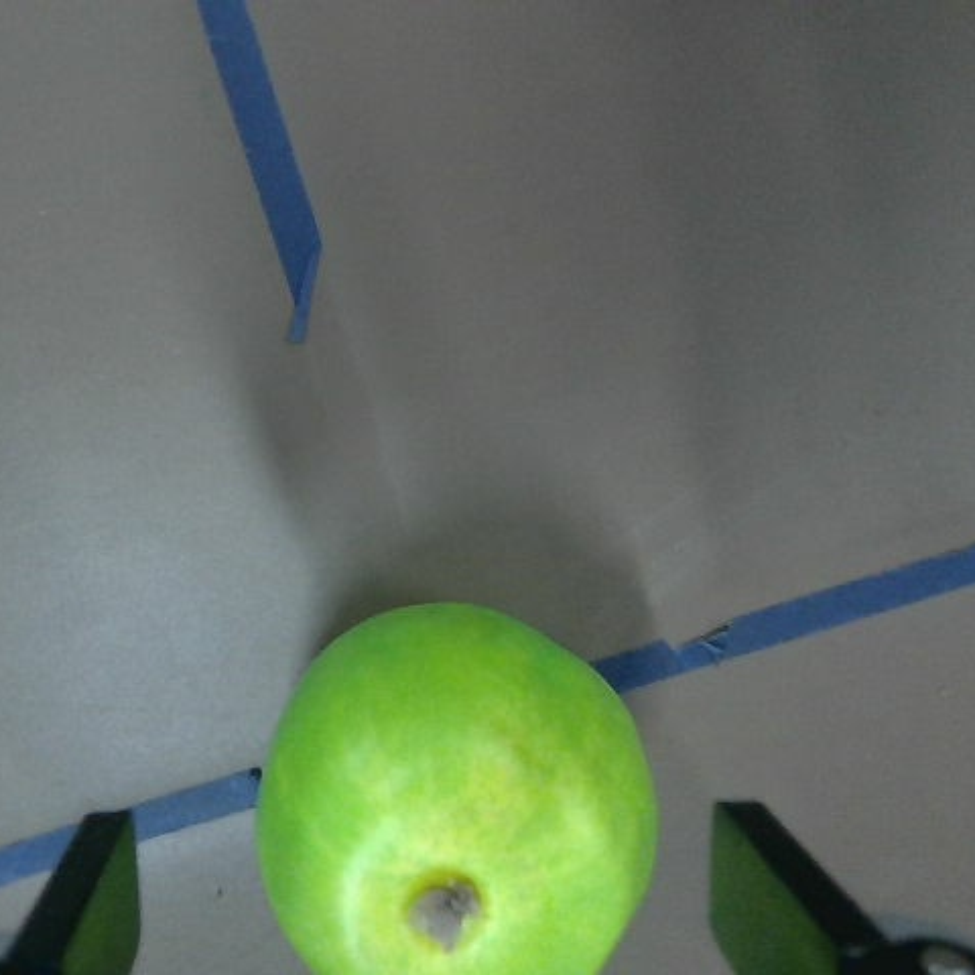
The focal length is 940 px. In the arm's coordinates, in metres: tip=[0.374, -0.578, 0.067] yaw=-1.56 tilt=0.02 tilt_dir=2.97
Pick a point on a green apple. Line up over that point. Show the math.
Green apple: at (458, 821)
Spot straight below the gripper: (416, 826)
Gap right in the picture ≈ 0.007 m
Gap up in the picture ≈ 0.001 m
Picture right, in the arm's axes = (cos(yaw), sin(yaw)) = (cos(-1.56), sin(-1.56)) = (0.011, -1.000)
Picture up, in the arm's axes = (-sin(yaw), cos(yaw)) = (1.000, 0.011)
Move = gap right · picture right + gap up · picture up = 0.007 · (0.011, -1.000) + 0.001 · (1.000, 0.011) = (0.001, -0.007) m
Goal = tip + move = (0.374, -0.578) + (0.001, -0.007) = (0.375, -0.585) m
Distance to move = √(0.001² + (-0.007)²) = 0.007 m
Lined up to begin with (within 0.02 m)? 0.007 < 0.02, so yes
